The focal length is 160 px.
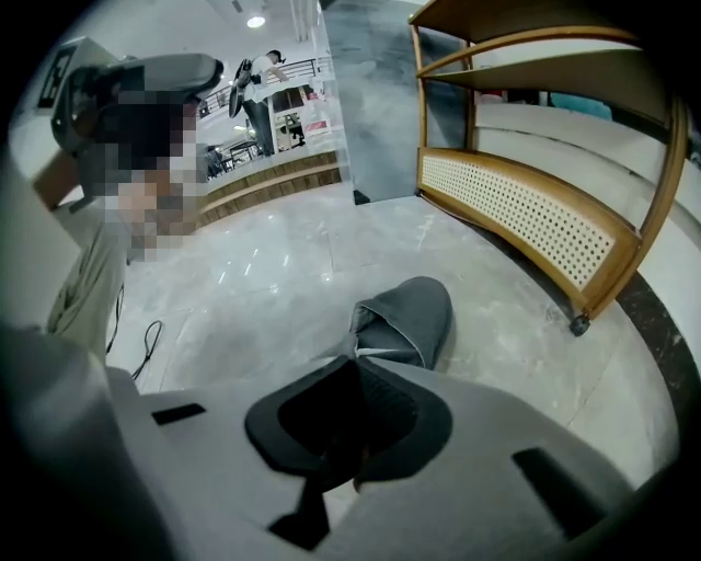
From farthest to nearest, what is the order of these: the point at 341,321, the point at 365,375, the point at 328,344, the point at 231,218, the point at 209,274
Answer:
the point at 231,218 > the point at 209,274 > the point at 341,321 > the point at 328,344 > the point at 365,375

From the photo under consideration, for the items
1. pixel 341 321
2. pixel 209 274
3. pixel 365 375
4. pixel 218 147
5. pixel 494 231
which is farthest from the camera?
pixel 218 147

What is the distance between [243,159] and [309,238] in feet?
15.627

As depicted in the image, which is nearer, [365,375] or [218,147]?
[365,375]

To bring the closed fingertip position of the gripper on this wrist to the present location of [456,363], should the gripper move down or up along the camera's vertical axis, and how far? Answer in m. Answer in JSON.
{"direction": "down", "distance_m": 0.067}

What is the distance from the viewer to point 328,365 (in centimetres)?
9.1

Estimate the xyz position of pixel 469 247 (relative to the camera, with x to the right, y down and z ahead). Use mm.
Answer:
(288, -65, 348)

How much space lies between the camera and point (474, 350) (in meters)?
0.187

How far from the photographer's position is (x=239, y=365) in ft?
0.727

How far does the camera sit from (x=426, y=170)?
49.6 cm

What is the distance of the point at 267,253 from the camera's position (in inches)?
18.47

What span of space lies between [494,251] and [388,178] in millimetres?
456

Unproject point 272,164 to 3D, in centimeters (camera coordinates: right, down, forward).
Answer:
(-68.6, -94.4, 118.6)

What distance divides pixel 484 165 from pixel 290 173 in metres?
1.304

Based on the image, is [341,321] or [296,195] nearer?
[341,321]

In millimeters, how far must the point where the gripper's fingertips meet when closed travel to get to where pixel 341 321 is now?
159

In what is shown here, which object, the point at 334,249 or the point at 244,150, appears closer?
the point at 334,249

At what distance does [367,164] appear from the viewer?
533 millimetres

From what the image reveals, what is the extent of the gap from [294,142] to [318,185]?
8.229 feet

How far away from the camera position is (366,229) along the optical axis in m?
0.476

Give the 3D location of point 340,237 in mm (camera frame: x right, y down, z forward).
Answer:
(-33, -106, 465)

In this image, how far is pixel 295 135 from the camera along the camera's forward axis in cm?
239.3

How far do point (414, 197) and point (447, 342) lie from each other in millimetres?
596

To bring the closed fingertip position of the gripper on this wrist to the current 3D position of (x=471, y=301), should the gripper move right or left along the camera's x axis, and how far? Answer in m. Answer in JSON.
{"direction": "right", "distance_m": 0.214}

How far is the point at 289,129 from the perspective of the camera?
2222 millimetres

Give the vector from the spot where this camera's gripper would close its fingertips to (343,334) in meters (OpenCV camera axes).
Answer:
(-0.006, 0.042, 0.138)

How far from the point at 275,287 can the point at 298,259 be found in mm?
102
